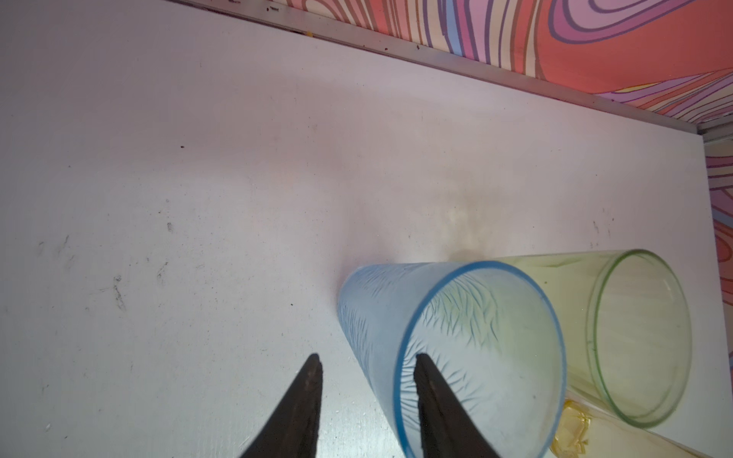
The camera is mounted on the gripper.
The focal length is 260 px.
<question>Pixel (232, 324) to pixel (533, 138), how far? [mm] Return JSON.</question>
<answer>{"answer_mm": 369}</answer>
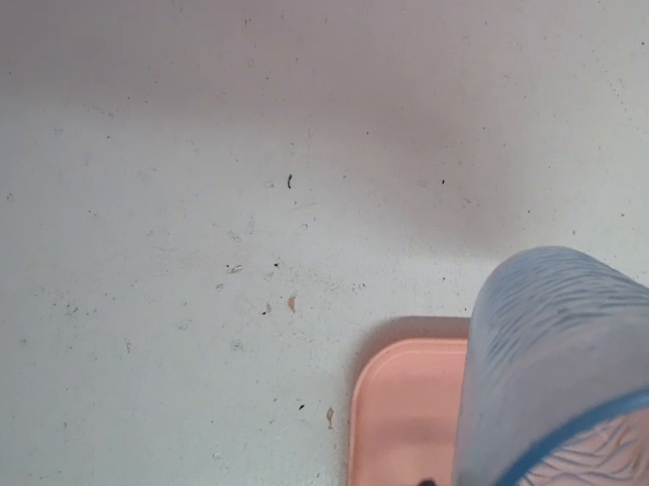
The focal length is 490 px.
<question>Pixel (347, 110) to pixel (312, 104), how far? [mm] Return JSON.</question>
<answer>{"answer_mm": 20}</answer>
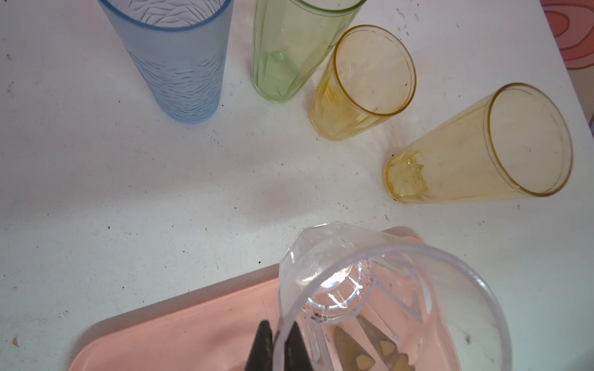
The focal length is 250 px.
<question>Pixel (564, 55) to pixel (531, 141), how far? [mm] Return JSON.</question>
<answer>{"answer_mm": 457}</answer>
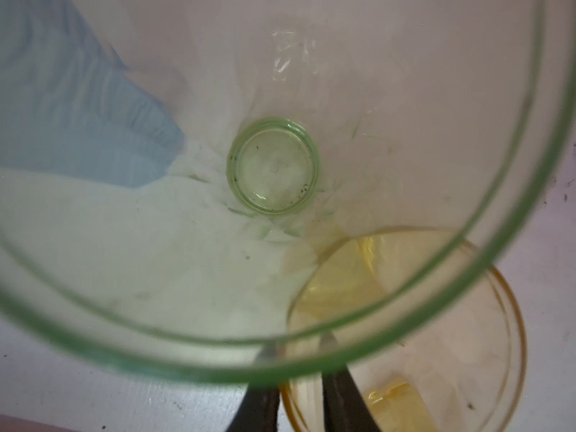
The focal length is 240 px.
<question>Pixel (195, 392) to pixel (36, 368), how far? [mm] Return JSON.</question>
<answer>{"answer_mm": 106}</answer>
